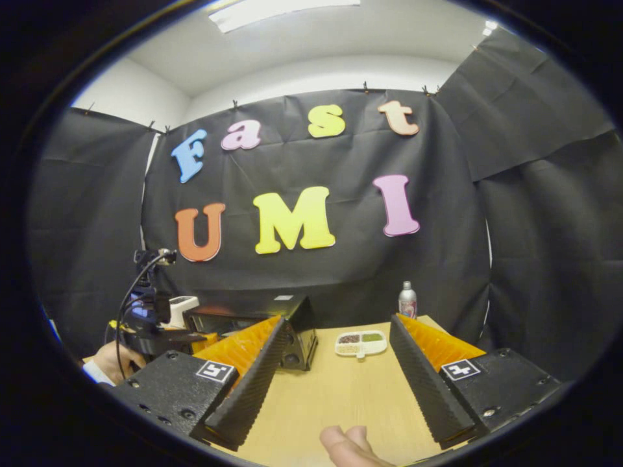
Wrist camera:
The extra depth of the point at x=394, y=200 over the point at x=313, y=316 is 0.16 m.
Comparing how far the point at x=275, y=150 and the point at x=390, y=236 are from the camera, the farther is the point at x=275, y=150.
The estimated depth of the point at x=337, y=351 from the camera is 0.52 m.
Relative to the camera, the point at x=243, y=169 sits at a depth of 0.94 m.
